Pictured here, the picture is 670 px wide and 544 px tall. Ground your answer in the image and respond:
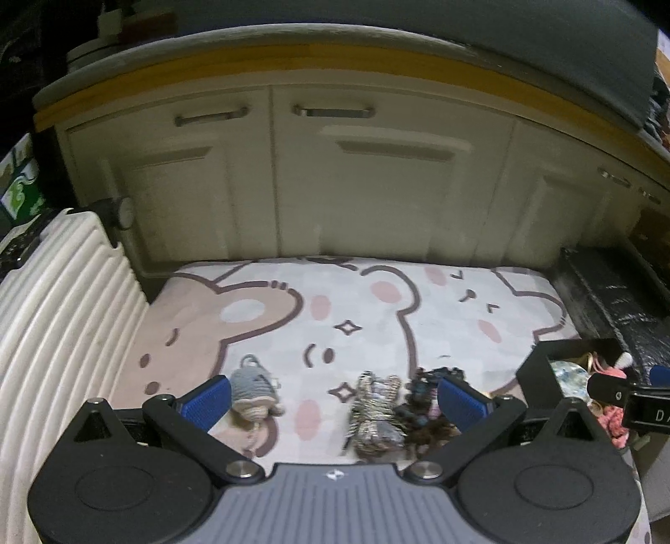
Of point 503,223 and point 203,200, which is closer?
point 203,200

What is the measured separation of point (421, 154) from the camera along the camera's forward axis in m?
0.399

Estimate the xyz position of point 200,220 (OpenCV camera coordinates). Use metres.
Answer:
(-0.219, -0.140, 0.466)

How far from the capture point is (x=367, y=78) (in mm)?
305

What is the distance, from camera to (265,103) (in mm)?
338

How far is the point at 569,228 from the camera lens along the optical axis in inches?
18.87

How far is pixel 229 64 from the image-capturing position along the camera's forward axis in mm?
273

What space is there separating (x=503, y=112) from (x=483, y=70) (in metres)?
0.088

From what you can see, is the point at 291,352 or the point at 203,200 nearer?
the point at 291,352

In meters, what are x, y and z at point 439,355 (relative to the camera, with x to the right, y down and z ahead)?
(0.142, 0.067, 0.402)

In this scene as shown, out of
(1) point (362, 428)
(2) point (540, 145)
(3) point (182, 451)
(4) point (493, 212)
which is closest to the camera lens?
(3) point (182, 451)

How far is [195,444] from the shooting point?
0.068m

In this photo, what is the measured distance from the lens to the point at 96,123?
0.305 meters

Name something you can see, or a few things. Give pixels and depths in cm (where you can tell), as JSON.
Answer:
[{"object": "white ribbed suitcase", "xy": [55, 301]}, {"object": "silvery beaded charm", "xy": [375, 414], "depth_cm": 30.5}, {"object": "bear-print mat", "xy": [356, 301], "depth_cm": 46.3}, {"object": "grey crocheted doll", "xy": [253, 389], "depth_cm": 30.9}, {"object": "black box", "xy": [540, 377], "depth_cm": 32.4}]

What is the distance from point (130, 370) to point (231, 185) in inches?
12.16

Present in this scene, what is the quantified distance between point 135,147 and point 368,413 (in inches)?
18.99

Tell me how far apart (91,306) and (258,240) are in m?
0.289

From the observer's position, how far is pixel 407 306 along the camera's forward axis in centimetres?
46.1
